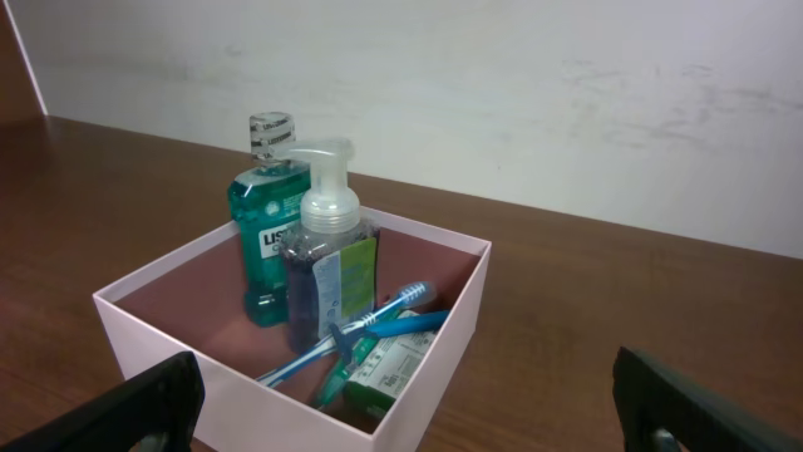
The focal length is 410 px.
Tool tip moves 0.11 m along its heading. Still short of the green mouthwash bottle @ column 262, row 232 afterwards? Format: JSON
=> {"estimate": true}
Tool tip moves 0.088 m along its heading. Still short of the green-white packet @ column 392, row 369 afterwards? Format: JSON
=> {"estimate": true}
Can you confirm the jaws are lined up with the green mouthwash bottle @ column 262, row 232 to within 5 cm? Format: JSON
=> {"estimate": false}
